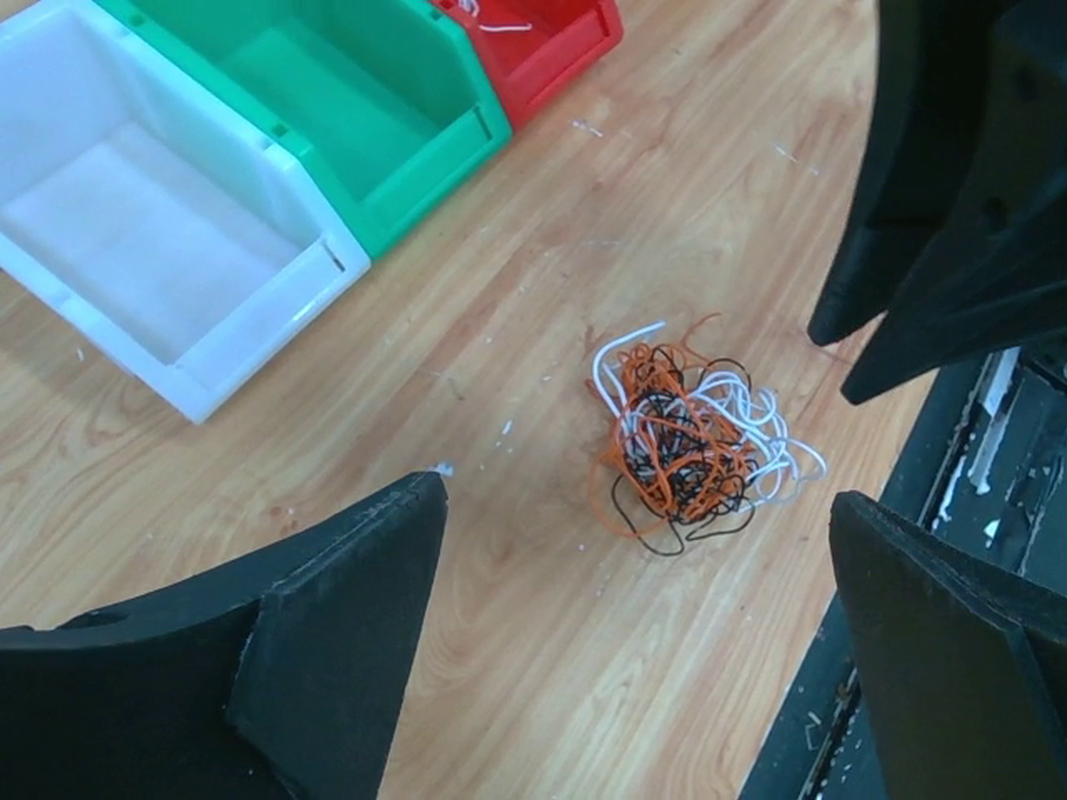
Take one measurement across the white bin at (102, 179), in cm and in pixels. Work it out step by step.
Physical size ≈ 12.3 cm
Opposite edges: (40, 298), (204, 90)
Apparent size = √((204 − 40)² + (298 − 90)²) = 265 px
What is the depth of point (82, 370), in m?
0.362
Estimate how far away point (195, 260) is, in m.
0.392
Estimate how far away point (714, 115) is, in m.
0.520
